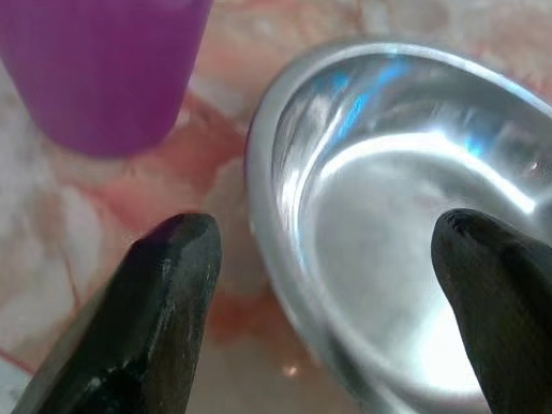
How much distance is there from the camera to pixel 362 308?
0.153 m

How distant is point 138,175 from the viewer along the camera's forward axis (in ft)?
0.535

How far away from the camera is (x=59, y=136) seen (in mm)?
155

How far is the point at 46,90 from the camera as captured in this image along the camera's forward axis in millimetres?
133

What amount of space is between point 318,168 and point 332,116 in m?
0.021

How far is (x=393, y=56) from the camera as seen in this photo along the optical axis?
0.170 metres

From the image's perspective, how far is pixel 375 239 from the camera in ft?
0.558

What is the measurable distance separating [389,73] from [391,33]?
4.62 inches

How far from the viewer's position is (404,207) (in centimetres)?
18.4

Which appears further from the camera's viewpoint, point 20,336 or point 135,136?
point 135,136

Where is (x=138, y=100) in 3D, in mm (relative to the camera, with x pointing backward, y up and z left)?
(-142, 34, 44)

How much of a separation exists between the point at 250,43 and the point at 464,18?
0.623 feet

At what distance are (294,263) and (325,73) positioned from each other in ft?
0.261

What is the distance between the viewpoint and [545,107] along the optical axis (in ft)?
0.591

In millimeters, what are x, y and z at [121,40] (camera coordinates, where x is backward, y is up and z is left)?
(-116, 44, 41)

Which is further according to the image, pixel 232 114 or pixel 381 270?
pixel 232 114

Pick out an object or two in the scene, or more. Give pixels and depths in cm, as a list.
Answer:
- purple cup (113, 34): 11.4 cm
- large steel bowl (369, 239): 16.9 cm

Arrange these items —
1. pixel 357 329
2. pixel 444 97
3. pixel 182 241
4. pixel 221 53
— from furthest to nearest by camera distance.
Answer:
pixel 221 53
pixel 444 97
pixel 357 329
pixel 182 241
